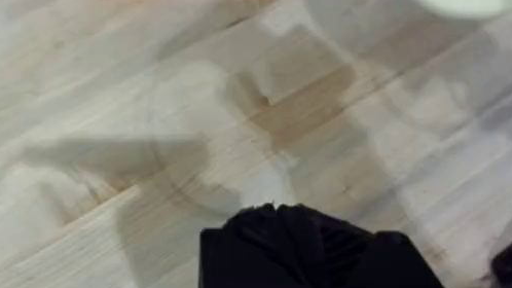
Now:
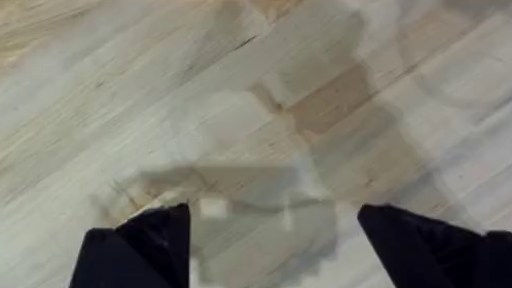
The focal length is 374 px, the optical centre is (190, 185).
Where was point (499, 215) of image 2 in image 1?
[450, 229]
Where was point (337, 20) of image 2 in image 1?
[331, 15]
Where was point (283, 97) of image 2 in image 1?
[270, 90]
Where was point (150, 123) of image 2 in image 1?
[121, 101]
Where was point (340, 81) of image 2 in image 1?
[328, 81]
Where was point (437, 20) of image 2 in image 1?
[419, 32]
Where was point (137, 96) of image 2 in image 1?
[107, 66]
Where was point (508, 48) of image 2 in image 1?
[472, 71]
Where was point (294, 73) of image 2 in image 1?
[284, 65]
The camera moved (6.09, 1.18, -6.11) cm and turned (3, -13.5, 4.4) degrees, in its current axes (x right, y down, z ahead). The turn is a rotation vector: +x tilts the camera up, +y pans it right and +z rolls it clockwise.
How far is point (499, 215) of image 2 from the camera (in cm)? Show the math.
Same point in image 1: (450, 229)
Lens distortion: small
Corrected for the turn = (450, 229) rotated by (-3, 13.5, -4.4) degrees = (617, 233)
Shift in x = 617 - 499 = 118 px
Pixels from centre = 617 - 190 = 427 px
Depth = (focal length * move right - pixels from centre * move ahead) / shift = (374 * 6.09 - 427 * (-6.11)) / 118 = (2277.66 - (-2608.97)) / 118 = 4886.63 / 118 = 41.4 cm
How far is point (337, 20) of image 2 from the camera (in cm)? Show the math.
Same point in image 1: (331, 15)
Lens distortion: small
Corrected for the turn = (331, 15) rotated by (-3, 13.5, -4.4) degrees = (423, 4)
Shift in x = 423 - 337 = 86 px
Pixels from centre = 423 - 190 = 233 px
Depth = (focal length * move right - pixels from centre * move ahead) / shift = (374 * 6.09 - 233 * (-6.11)) / 86 = (2277.66 - (-1423.63)) / 86 = 3701.29 / 86 = 43.0 cm
